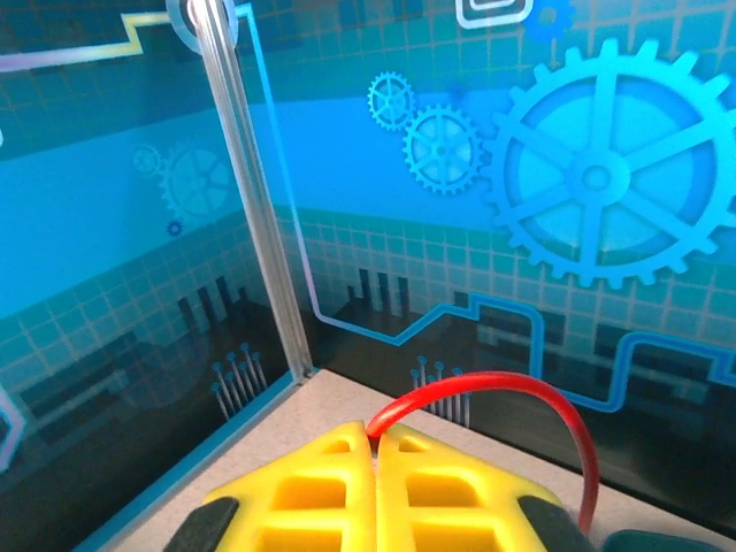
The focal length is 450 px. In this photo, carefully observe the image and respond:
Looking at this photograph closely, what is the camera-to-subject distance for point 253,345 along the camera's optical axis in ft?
3.206

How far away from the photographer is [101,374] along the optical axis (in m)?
0.726

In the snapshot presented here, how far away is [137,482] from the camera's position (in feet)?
2.681

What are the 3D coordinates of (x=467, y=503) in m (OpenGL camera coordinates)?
(0.015, -0.035, -0.071)

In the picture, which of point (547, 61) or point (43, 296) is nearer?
point (547, 61)

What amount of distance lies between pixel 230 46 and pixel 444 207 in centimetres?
46.7

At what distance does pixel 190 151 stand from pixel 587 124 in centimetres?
62.2

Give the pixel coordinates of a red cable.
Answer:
(506, 385)

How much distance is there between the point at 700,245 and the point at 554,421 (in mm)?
356

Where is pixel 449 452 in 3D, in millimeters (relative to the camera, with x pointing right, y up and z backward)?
(14, -29, -77)

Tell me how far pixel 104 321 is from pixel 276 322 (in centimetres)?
37.4

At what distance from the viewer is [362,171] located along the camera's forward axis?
0.733 meters

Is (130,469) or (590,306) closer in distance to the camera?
(590,306)

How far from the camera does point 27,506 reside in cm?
67.5

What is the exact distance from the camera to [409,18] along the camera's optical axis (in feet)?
1.873

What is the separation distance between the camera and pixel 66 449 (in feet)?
2.305

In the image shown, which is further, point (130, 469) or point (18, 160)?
point (130, 469)

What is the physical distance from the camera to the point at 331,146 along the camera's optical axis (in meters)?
0.747
